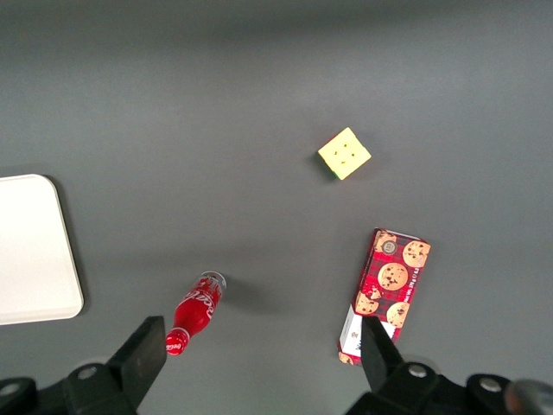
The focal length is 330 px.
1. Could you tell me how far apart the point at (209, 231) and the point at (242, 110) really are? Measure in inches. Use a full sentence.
The vector from the point at (209, 231) to the point at (242, 110) has a length of 8.3 inches.
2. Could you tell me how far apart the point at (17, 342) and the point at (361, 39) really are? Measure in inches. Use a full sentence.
The vector from the point at (17, 342) to the point at (361, 39) has a length of 32.3 inches.
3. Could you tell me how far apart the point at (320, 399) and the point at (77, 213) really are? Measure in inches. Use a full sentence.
The vector from the point at (320, 399) to the point at (77, 213) has a length of 22.1 inches.
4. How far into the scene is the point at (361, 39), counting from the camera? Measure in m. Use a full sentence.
From where the picture was taken, the point at (361, 39) is about 0.513 meters away.
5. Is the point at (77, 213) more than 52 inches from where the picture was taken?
no
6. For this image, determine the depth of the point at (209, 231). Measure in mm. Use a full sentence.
The point at (209, 231) is at a depth of 577 millimeters.
